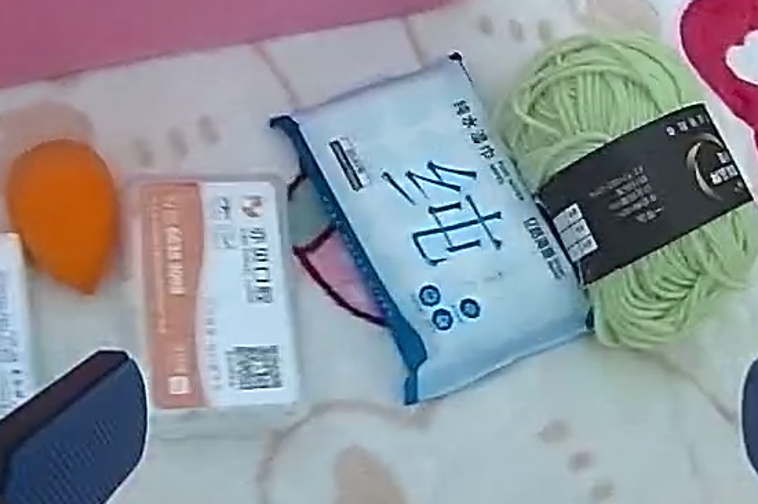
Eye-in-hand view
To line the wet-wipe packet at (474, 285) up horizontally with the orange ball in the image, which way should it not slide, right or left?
Right
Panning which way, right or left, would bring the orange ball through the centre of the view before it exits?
Left
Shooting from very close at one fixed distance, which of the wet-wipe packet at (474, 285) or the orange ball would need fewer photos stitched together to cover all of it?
The orange ball
